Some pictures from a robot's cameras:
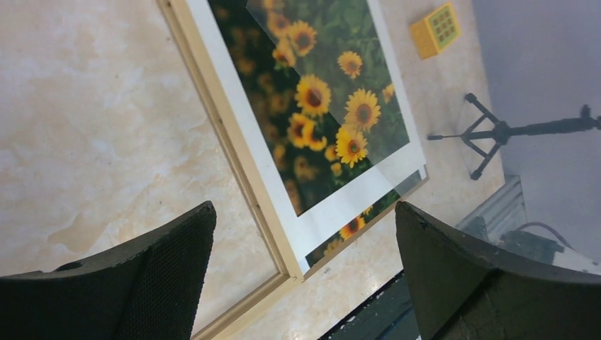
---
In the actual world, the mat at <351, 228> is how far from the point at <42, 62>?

38.1 centimetres.

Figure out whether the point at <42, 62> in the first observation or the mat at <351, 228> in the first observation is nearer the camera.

The point at <42, 62> in the first observation.

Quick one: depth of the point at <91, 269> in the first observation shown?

6.9 centimetres.

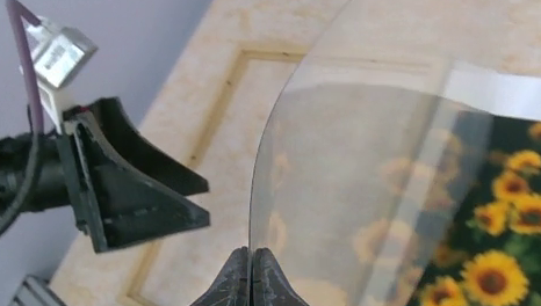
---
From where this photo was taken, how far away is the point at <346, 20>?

72.1 centimetres.

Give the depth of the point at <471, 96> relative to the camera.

57.6 centimetres.

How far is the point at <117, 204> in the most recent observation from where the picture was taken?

36.3 centimetres.

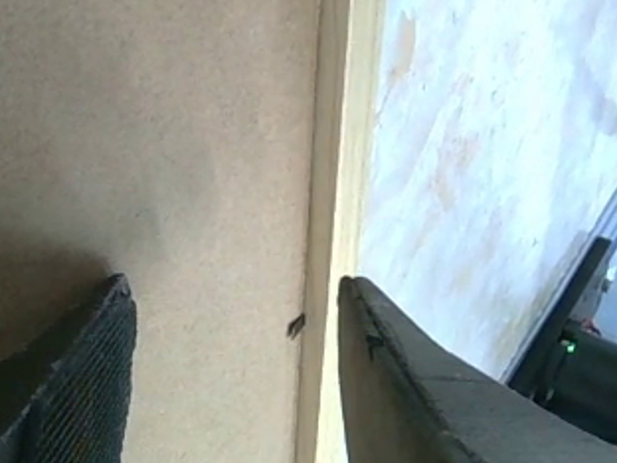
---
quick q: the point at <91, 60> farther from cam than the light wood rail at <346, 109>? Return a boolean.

False

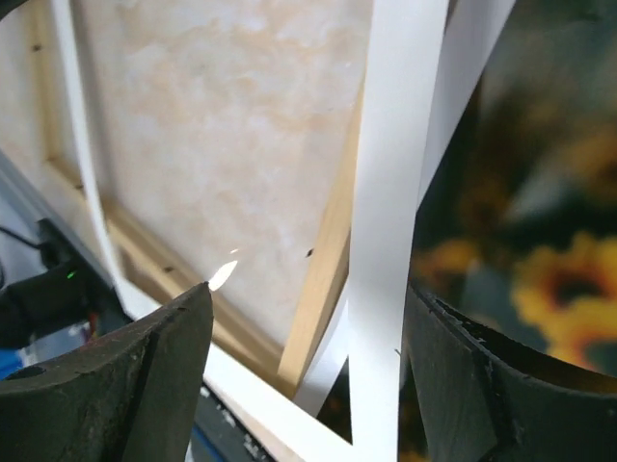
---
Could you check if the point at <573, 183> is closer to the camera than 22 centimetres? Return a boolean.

True

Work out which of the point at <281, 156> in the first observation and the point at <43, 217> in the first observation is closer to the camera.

The point at <43, 217> in the first observation.

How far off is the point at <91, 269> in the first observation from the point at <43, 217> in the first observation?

24.6 centimetres.

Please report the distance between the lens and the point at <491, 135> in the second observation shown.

54.3 centimetres.

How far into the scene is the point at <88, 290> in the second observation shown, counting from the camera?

76.2 centimetres.

